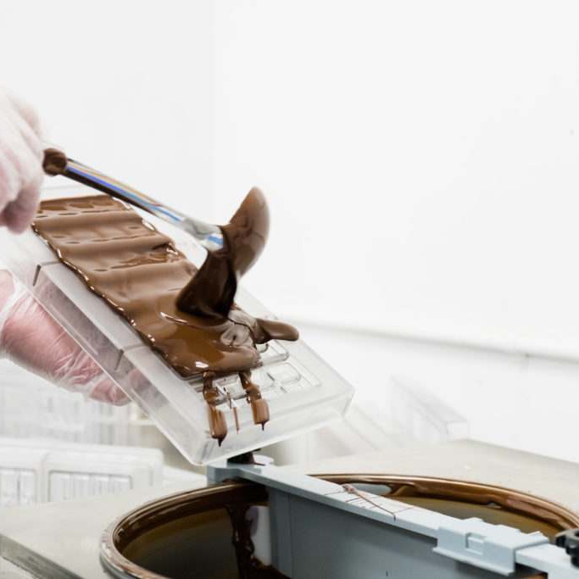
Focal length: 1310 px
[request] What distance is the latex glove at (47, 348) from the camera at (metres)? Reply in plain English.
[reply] The latex glove at (47, 348) sits 0.943 metres from the camera.
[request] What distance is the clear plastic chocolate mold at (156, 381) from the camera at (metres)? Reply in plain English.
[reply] The clear plastic chocolate mold at (156, 381) sits 0.810 metres from the camera.
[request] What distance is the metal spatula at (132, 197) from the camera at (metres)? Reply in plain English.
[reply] The metal spatula at (132, 197) sits 0.827 metres from the camera.
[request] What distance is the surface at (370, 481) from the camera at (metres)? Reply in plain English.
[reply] The surface at (370, 481) sits 0.935 metres from the camera.
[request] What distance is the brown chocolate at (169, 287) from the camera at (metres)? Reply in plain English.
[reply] The brown chocolate at (169, 287) sits 0.883 metres from the camera.
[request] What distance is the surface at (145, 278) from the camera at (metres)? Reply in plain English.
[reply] The surface at (145, 278) sits 0.882 metres from the camera.
